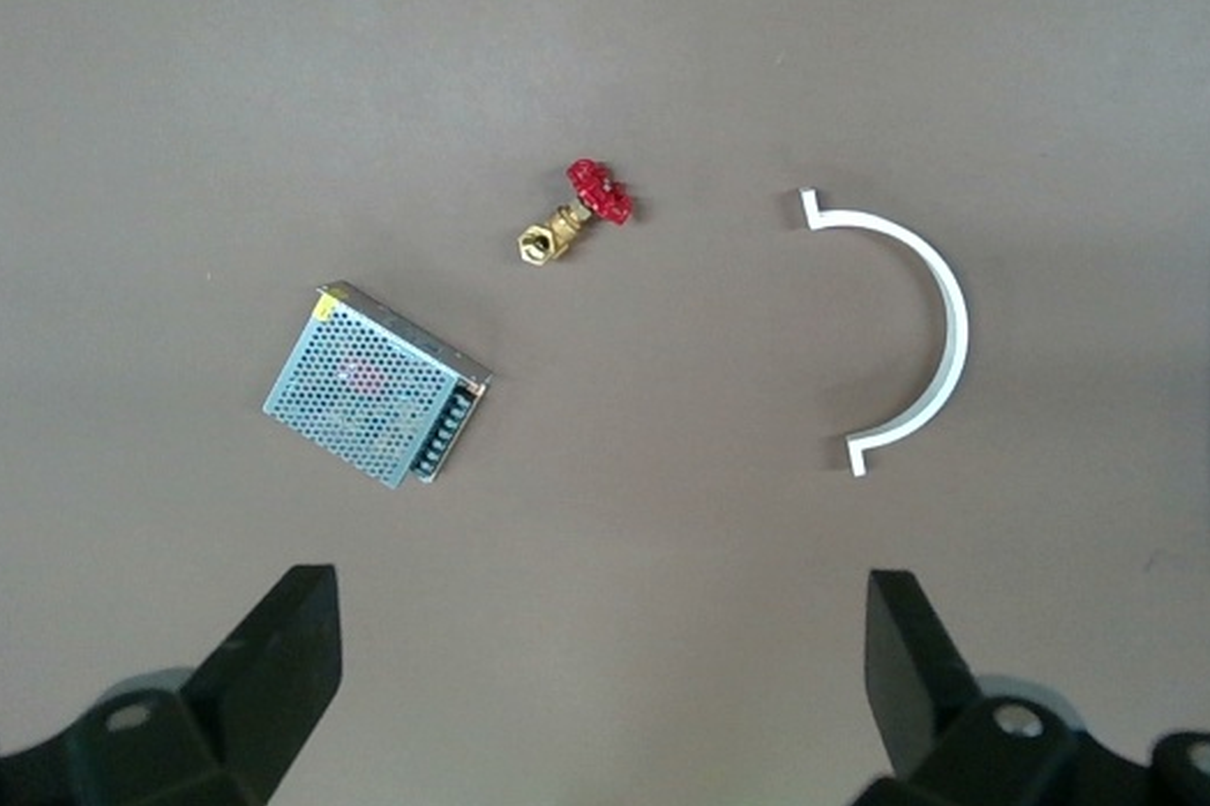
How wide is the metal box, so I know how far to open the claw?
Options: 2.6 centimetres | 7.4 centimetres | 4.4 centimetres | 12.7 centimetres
12.7 centimetres
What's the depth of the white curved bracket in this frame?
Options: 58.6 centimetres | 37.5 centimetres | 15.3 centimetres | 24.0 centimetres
58.6 centimetres
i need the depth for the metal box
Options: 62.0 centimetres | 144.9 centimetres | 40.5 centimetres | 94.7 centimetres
62.0 centimetres
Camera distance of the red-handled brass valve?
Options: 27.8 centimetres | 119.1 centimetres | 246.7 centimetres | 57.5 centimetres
57.5 centimetres
